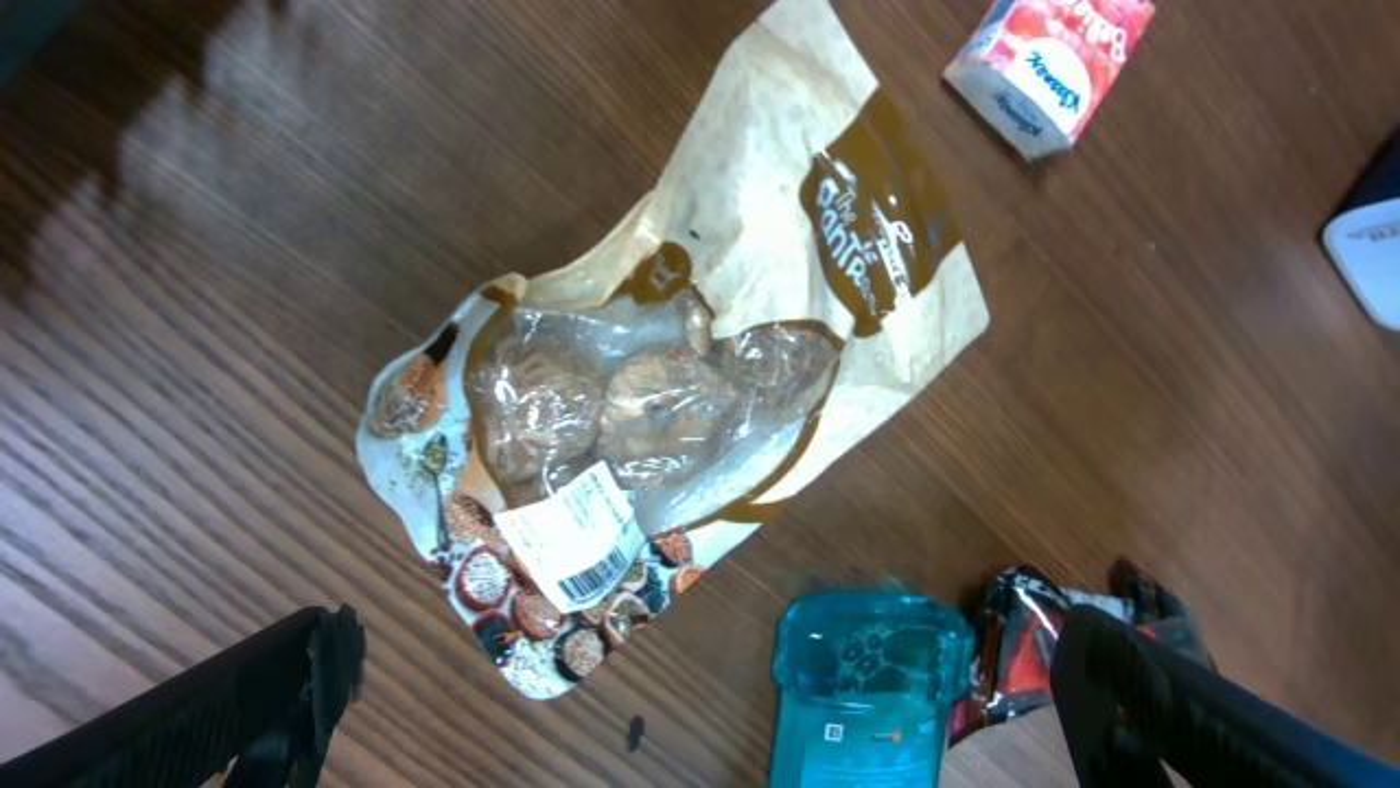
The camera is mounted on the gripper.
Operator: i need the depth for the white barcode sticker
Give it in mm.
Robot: Approximately 223 mm.
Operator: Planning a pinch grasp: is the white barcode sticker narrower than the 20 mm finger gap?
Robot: Nope.
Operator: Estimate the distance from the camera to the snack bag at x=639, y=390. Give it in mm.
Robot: Approximately 216 mm.
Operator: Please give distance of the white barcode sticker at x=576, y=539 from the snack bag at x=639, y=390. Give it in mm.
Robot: Approximately 51 mm.
